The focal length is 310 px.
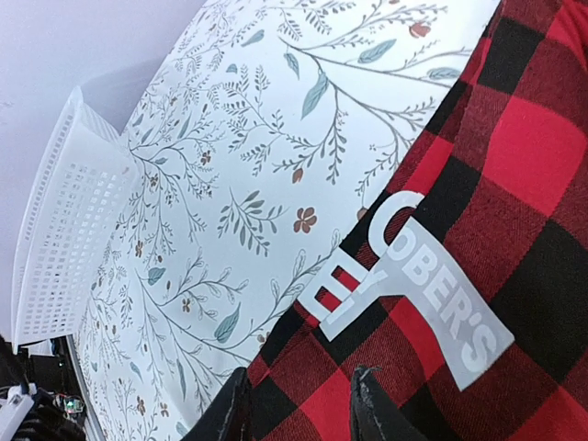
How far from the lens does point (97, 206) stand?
307 millimetres

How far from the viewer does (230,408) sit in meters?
0.068

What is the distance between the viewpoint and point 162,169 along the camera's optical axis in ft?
1.026

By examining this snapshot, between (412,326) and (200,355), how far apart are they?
6.36 inches

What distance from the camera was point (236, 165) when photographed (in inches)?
9.43

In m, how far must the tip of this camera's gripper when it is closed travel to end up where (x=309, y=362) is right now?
0.060

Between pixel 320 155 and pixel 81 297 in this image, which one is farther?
pixel 81 297

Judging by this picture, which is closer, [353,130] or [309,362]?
[309,362]

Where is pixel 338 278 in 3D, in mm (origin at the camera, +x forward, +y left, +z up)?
(151, -21, -29)

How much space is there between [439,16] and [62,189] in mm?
361

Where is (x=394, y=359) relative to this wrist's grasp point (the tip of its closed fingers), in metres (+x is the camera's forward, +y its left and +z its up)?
(0.028, -0.041, -0.008)

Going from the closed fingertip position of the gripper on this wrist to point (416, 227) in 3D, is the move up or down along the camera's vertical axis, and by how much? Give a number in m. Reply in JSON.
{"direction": "up", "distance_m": 0.049}

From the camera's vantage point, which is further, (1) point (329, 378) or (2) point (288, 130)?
(2) point (288, 130)

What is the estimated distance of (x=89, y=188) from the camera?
11.32 inches

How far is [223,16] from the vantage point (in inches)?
13.54

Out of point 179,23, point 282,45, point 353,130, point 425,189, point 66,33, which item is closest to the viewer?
point 425,189

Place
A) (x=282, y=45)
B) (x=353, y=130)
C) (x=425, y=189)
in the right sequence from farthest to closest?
(x=282, y=45), (x=353, y=130), (x=425, y=189)

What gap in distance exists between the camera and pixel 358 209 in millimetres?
170

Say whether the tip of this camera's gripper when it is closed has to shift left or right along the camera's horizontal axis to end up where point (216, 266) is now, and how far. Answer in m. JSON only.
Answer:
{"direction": "left", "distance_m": 0.060}

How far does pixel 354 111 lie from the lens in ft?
0.615

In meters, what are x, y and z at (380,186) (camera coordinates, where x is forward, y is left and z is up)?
(0.166, -0.046, 0.018)

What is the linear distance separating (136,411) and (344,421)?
0.241 meters

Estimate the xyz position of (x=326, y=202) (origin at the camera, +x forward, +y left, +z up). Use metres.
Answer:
(0.183, -0.018, 0.010)

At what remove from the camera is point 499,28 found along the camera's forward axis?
120 mm

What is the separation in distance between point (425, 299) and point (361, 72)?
15.1 cm

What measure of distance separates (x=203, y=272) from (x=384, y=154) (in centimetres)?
15.6

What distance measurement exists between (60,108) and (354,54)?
0.467 m
